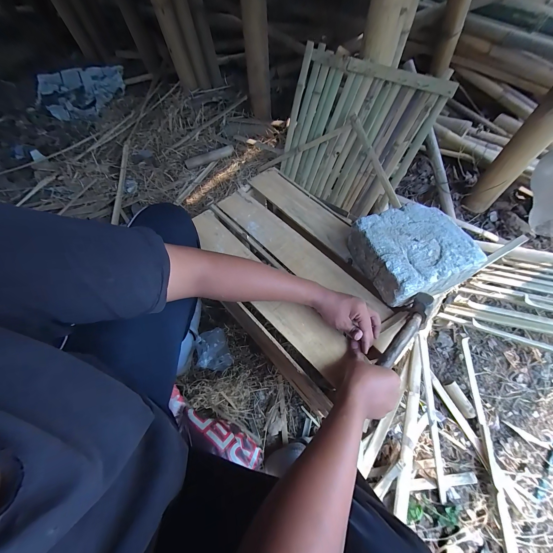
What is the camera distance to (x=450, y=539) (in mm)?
601

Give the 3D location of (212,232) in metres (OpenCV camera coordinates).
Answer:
(-0.166, -0.114, 0.632)

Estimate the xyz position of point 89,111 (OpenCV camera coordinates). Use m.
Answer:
(-1.005, -0.888, 1.299)

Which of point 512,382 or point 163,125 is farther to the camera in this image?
point 163,125

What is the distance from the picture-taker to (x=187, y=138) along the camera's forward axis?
1176mm

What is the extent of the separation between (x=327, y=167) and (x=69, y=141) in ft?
4.21

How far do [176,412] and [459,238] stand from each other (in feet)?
2.29

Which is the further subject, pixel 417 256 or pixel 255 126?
pixel 255 126

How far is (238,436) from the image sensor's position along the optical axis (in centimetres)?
54.3

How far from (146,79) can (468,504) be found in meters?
2.27

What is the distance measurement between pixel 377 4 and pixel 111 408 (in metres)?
1.05

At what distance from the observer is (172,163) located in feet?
3.69

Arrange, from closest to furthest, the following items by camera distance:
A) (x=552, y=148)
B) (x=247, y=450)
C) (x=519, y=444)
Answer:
1. (x=247, y=450)
2. (x=519, y=444)
3. (x=552, y=148)

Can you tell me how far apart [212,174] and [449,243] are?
984 millimetres

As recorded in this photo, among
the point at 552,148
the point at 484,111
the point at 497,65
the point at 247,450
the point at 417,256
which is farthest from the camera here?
the point at 484,111

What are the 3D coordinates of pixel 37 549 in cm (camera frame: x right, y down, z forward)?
(-14.4, 16.6, 14.6)

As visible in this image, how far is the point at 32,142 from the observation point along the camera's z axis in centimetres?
118.2

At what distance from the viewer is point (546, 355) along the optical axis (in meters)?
0.78

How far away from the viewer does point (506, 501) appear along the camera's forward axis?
2.085 feet

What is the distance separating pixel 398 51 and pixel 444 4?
1.289 ft

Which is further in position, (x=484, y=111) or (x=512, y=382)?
(x=484, y=111)

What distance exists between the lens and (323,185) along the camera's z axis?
1019 mm

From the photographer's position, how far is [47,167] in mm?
1053
